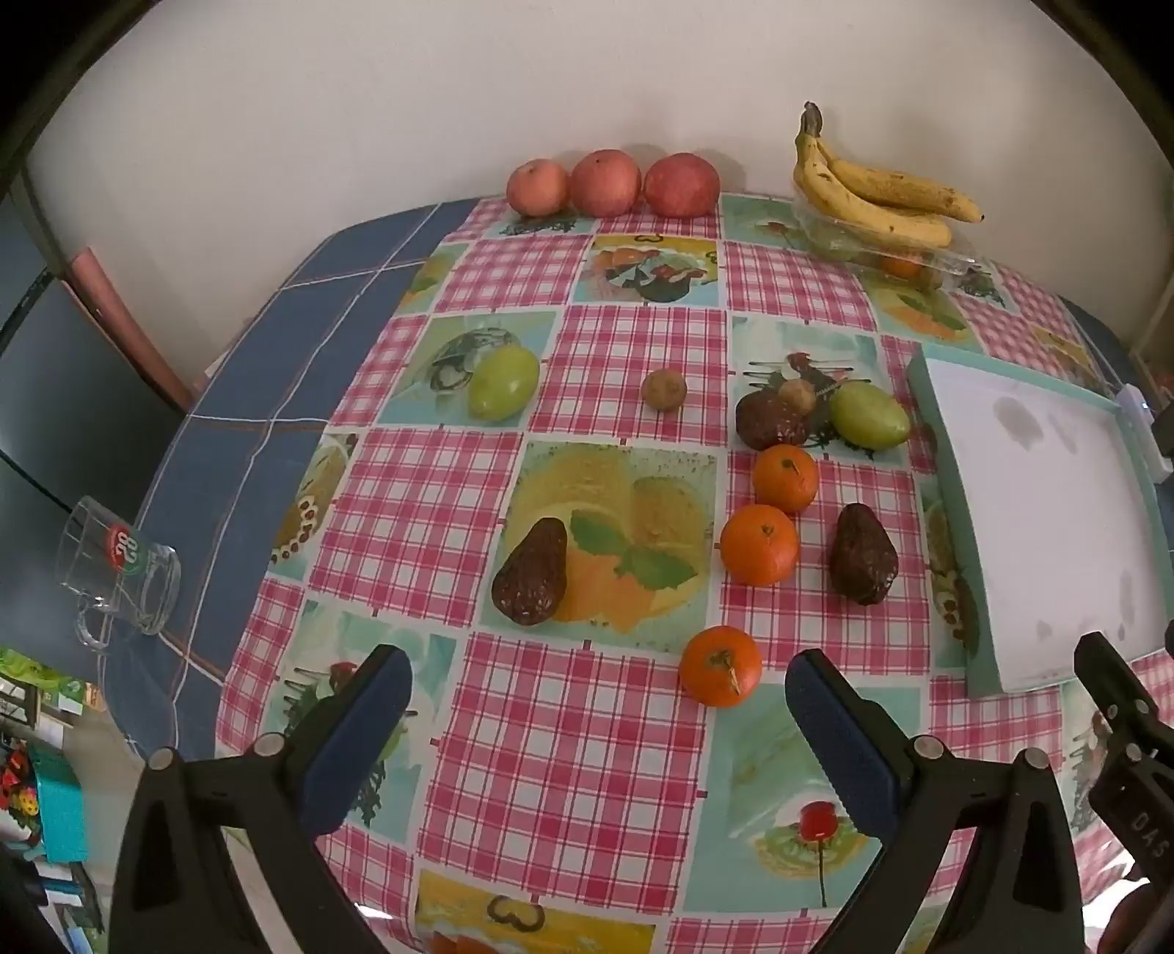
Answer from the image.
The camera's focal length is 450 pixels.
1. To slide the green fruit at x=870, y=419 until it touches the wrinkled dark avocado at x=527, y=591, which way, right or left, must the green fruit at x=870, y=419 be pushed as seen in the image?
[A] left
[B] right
A
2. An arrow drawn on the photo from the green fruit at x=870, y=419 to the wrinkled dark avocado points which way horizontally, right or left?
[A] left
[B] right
A
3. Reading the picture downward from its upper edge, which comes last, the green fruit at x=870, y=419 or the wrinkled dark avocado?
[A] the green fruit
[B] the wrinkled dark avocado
B
